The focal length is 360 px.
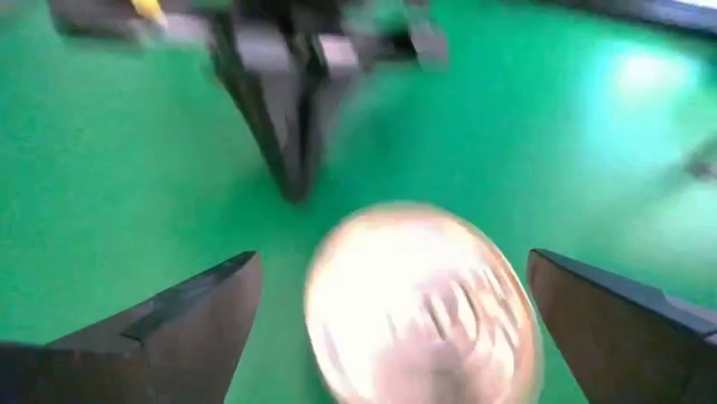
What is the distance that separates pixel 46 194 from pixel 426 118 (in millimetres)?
241

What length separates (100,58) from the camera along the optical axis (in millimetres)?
267

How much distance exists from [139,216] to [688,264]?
327 mm

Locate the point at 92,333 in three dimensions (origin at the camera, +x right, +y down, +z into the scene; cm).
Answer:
(-4.5, 2.2, 6.0)

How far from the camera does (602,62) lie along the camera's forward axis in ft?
1.19

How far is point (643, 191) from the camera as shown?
25.9 centimetres

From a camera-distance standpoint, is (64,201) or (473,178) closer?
(64,201)

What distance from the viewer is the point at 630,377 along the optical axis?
0.07m

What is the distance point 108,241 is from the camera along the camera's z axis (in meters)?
0.18

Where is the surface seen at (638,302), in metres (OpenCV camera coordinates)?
(0.054, 0.019, 0.070)

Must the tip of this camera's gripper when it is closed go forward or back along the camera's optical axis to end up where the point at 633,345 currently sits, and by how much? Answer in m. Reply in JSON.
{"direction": "back", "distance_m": 0.039}

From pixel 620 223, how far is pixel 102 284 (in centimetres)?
30.2

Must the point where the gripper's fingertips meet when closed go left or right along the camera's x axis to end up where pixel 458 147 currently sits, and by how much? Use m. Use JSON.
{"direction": "right", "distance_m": 0.058}

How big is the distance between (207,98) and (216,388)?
22.4 centimetres

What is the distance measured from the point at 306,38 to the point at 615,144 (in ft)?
0.85

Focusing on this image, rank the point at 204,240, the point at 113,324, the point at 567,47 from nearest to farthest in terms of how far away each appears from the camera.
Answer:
the point at 113,324 < the point at 204,240 < the point at 567,47

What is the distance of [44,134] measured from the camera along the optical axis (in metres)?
0.22

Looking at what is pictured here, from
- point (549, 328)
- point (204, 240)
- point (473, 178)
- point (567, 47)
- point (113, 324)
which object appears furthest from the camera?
point (567, 47)

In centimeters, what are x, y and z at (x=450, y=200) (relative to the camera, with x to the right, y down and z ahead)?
(5.5, -0.2, 23.0)

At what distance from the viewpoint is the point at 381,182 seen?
0.759ft

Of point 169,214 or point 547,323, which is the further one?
point 169,214

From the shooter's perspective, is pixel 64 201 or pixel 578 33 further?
pixel 578 33

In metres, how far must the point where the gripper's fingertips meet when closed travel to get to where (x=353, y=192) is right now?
0.12

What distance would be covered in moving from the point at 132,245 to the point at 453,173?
0.19 metres

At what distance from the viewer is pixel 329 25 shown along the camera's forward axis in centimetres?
16.8

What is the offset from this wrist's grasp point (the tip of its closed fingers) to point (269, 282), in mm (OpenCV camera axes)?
(-58, 21, 74)

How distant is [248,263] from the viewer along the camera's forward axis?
0.10m
